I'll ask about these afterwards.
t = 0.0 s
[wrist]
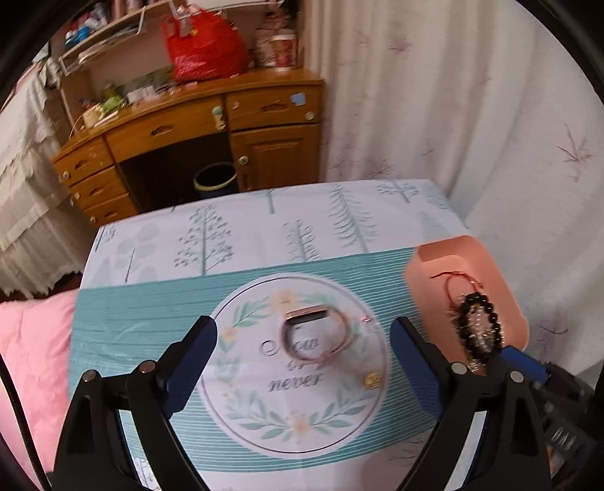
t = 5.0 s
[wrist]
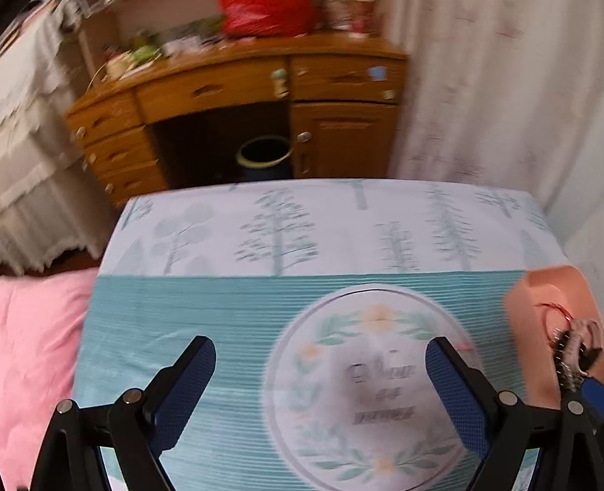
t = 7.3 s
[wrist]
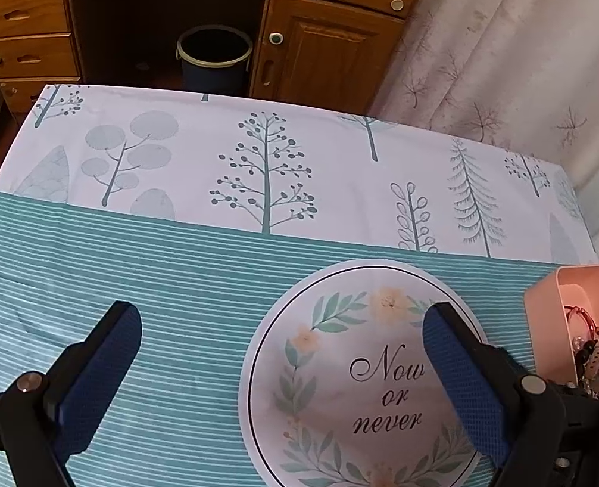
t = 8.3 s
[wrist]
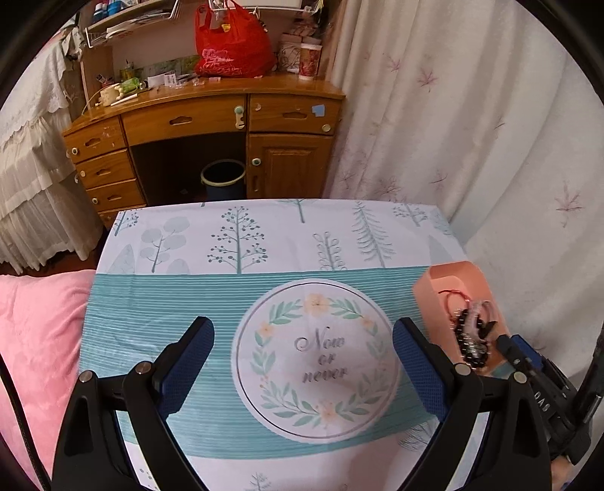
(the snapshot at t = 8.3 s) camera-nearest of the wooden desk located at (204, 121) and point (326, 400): Point (326, 400).
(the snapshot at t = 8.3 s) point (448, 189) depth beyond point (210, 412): 0.24 meters.
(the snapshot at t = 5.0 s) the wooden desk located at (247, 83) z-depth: 0.69 meters.
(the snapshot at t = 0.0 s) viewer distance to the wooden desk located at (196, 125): 0.67 meters.
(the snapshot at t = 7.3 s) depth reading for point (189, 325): 0.23 meters.
